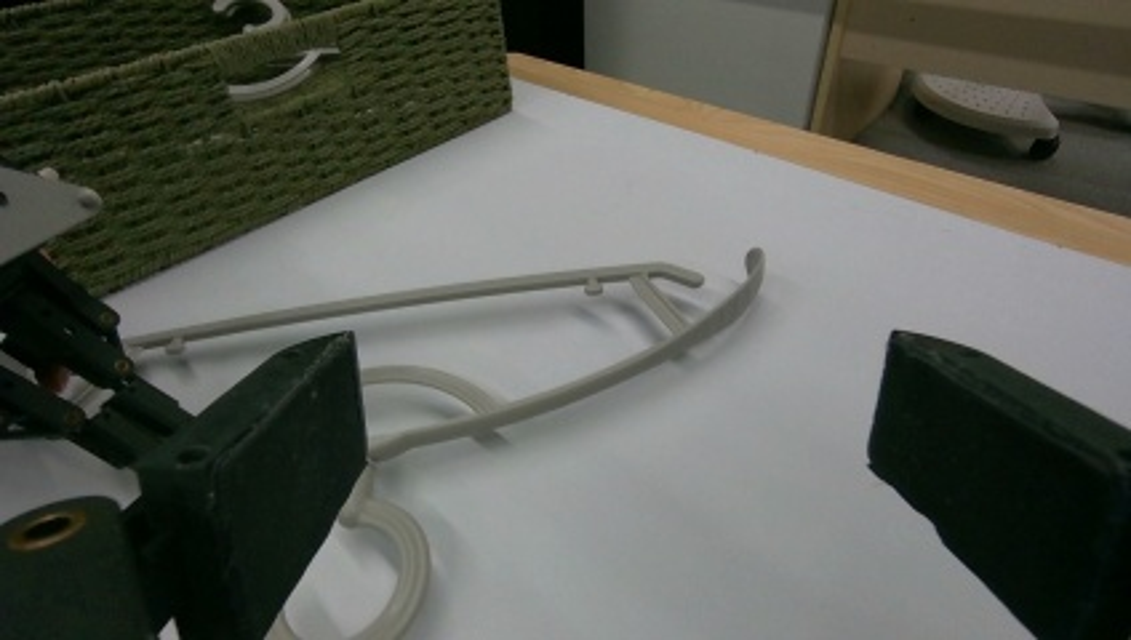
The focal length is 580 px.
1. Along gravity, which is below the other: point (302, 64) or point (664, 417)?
point (664, 417)
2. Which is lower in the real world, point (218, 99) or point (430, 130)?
point (430, 130)
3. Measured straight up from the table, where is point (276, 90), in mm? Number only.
82
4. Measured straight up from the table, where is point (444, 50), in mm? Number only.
70
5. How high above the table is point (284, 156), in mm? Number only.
41
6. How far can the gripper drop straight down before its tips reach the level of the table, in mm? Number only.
139
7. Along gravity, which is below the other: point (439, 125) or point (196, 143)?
point (439, 125)
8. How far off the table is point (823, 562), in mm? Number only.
0
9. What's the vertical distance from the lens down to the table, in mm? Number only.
221
